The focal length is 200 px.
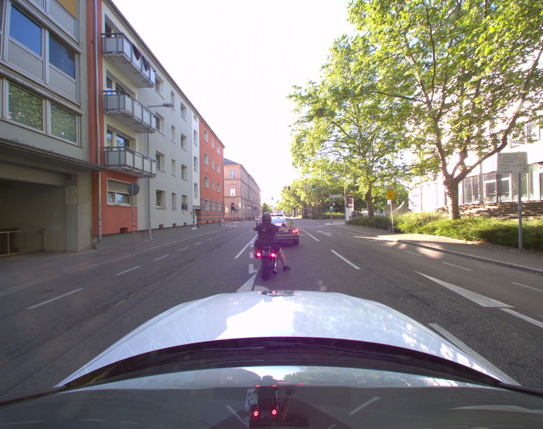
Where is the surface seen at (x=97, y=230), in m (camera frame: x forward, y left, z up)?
(9.51, 8.34, -0.78)

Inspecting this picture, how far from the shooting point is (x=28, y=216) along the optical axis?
358 inches

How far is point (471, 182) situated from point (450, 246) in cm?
2305

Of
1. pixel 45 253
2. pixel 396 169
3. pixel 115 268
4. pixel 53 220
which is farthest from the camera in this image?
pixel 396 169

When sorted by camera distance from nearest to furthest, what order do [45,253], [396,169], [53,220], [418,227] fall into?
[45,253], [53,220], [418,227], [396,169]

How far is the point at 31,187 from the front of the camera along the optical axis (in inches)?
357

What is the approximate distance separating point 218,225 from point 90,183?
20.2 m

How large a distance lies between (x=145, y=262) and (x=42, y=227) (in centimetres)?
619

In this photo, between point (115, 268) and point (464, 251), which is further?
point (464, 251)

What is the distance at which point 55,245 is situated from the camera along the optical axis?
9.06 metres

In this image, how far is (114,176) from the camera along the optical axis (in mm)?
10601

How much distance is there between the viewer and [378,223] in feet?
57.7

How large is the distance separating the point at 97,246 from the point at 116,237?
4.48 feet

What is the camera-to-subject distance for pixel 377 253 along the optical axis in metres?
7.75

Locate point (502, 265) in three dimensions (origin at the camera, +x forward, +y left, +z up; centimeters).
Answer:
(608, -680, -154)

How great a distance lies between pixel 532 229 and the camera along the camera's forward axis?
295 inches

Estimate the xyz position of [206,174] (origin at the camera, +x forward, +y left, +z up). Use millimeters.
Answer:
(24180, 8247, 4544)

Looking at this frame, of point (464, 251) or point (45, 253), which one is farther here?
point (45, 253)

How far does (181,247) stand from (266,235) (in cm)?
747

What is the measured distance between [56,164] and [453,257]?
1512 cm

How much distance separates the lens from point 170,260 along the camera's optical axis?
744 centimetres

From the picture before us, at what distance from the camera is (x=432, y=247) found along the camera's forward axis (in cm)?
893

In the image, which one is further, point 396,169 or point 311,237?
point 396,169
